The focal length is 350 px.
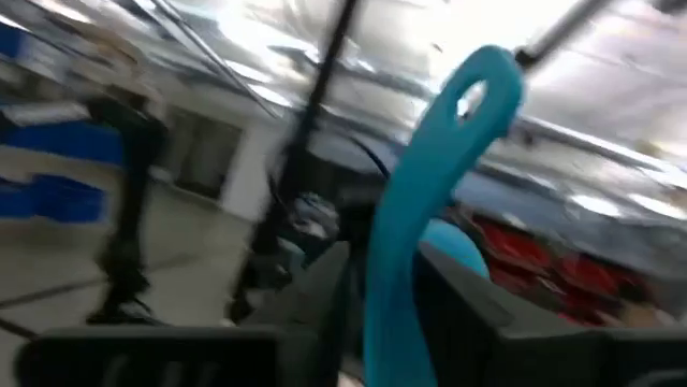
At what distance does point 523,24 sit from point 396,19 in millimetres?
1025

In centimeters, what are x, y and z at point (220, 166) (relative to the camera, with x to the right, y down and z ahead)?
(-193.9, -45.4, 541.2)

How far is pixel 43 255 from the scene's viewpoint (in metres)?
2.787

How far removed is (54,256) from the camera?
282.5 cm

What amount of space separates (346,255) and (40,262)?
11.504 ft

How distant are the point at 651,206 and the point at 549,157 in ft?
4.192

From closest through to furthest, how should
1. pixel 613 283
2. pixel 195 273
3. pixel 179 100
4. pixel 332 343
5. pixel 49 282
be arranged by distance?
pixel 332 343 < pixel 49 282 < pixel 195 273 < pixel 613 283 < pixel 179 100

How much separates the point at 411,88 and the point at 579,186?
2.449 m

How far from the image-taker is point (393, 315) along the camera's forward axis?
3.55 inches

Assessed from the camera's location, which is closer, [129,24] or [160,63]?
[129,24]

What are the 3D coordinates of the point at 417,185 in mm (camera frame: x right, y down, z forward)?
(18, -2, 86)

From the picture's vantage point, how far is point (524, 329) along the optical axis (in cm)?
5.6

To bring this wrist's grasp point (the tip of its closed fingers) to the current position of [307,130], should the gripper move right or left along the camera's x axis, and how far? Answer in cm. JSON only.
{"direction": "left", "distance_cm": 7.6}

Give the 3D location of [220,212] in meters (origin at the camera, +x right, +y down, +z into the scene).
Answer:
(-1.996, 0.275, 5.571)

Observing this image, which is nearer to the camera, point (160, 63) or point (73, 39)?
point (73, 39)

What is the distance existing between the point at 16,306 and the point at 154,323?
210.4cm

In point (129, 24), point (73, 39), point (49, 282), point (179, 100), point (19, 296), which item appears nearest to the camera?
point (19, 296)

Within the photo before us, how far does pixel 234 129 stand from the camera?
532.2cm

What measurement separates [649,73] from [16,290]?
4766 millimetres

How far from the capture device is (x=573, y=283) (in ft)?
12.673

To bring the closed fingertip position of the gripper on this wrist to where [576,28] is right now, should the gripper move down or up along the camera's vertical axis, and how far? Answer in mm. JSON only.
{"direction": "up", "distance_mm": 740}

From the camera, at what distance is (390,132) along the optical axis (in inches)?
177.87

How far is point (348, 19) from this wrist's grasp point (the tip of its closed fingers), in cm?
59.8

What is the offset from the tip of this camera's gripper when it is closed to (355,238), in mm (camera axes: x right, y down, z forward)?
(-2, 14, 152)

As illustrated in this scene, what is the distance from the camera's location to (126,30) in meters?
4.192

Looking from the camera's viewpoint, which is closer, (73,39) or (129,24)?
(73,39)

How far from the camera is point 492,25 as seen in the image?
272.3cm
